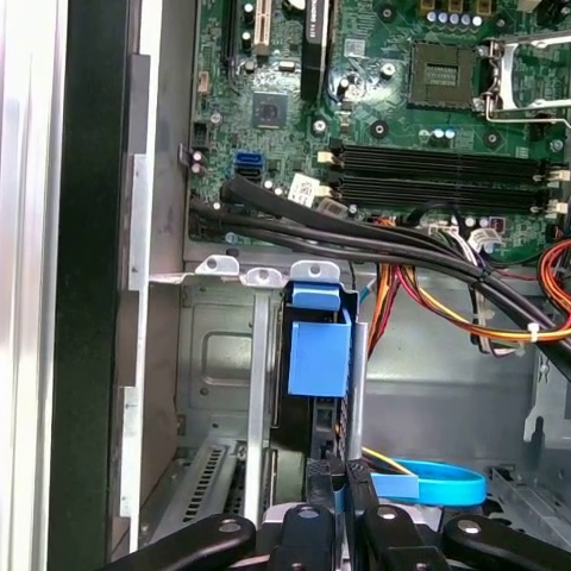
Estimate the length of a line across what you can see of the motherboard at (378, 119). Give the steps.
Actual size ~ 24.3 cm
Edges: (194, 106), (565, 133)
Apparent size = sqrt((565 - 194)**2 + (133 - 106)**2) = 372 px
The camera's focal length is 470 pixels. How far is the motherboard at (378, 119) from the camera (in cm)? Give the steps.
Depth = focal length * actual size / apparent size = 470 * 24.3 / 372 = 30.7 cm
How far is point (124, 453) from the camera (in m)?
0.156
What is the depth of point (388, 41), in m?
0.303
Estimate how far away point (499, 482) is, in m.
0.316
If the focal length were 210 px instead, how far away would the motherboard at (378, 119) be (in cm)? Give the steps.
Depth = focal length * actual size / apparent size = 210 * 24.3 / 372 = 13.7 cm
